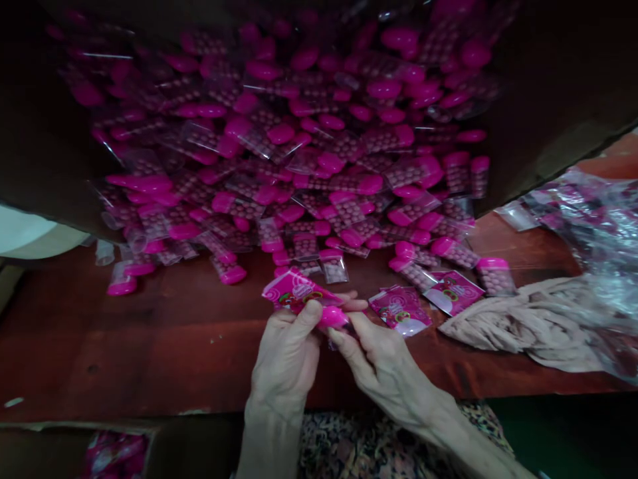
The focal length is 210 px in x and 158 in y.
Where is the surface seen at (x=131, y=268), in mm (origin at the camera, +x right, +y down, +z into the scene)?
(-294, 59, 314)

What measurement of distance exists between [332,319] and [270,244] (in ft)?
0.580

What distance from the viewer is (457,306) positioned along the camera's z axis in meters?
0.291

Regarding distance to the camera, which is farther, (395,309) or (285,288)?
(395,309)

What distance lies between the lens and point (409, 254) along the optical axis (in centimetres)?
29.9

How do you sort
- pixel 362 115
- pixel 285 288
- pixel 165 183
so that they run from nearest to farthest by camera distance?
pixel 285 288
pixel 165 183
pixel 362 115

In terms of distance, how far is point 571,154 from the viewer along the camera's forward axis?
0.219 meters

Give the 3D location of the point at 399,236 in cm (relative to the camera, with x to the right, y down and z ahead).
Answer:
(12.5, -0.6, 33.3)

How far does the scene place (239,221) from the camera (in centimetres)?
31.1

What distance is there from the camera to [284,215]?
1.041 ft

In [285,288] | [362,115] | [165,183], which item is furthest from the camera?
[362,115]

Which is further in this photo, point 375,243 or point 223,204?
point 375,243

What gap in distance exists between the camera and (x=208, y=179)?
28.2 centimetres

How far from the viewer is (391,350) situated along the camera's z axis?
0.582ft

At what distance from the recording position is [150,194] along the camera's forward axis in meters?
0.254

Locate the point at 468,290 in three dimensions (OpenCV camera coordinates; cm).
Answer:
(20.7, 9.4, 30.2)

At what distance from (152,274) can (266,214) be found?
0.232 m

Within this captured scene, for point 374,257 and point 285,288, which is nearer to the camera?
point 285,288

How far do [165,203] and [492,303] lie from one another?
46.0 cm

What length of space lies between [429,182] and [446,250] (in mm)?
131

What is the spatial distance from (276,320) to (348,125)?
0.361m

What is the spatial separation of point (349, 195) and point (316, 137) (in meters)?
0.118

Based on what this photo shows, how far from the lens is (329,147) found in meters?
0.294
